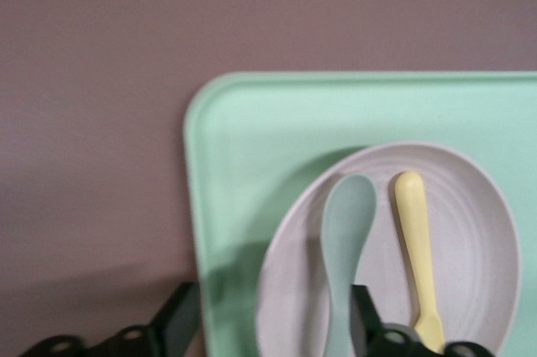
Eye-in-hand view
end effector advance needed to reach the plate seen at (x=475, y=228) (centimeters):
9.3
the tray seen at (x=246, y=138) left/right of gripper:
left
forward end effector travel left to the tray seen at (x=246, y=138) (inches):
2.1
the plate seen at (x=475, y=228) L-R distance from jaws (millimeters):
right by 140
